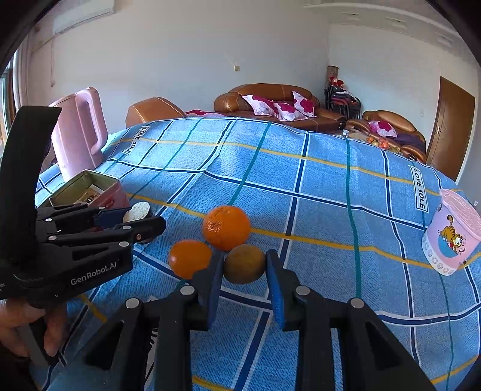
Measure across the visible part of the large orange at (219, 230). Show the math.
True size ≈ 4.5 cm
Opposite edges: (204, 238), (247, 216)
Size in the image = √((247 − 204)² + (238 − 216)²) = 48 px
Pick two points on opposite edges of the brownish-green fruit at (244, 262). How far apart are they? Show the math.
True size ≈ 2.5 cm
Opposite edges: (244, 244), (244, 284)
Size in the image = 284 − 244 = 40 px
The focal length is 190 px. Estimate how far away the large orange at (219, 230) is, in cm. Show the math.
Depth = focal length × true size ÷ size in the image = 190 × 4.5 ÷ 48 = 17.8 cm
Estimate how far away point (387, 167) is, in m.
0.243
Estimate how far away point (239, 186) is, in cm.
25.9
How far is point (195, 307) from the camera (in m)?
0.068
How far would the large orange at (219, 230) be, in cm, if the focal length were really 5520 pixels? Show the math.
Depth = focal length × true size ÷ size in the image = 5520 × 4.5 ÷ 48 = 517.5 cm
